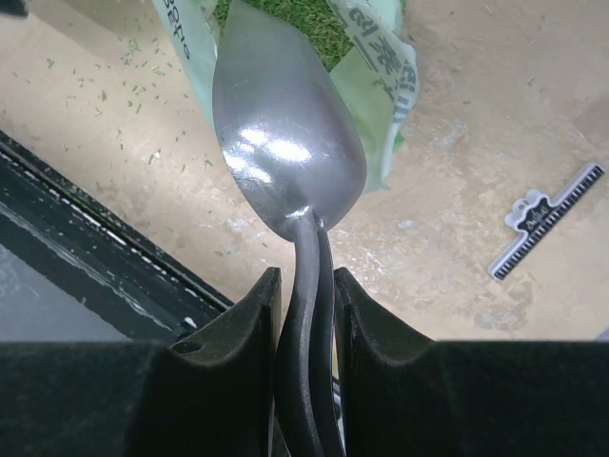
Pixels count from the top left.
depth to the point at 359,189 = 15 cm.
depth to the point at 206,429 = 5 cm.
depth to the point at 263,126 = 13 cm.
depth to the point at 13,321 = 52 cm.
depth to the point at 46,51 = 43 cm.
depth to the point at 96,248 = 48 cm.
